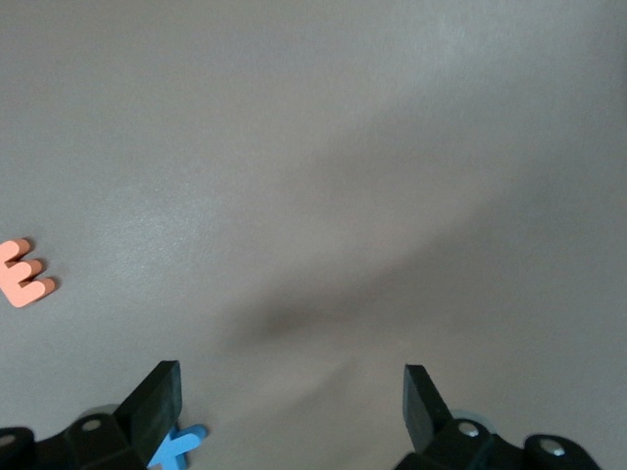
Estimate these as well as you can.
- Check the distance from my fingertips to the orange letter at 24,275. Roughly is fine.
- 15 centimetres.
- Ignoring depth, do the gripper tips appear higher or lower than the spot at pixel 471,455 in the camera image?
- Higher.
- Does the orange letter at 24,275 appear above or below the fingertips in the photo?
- Above.
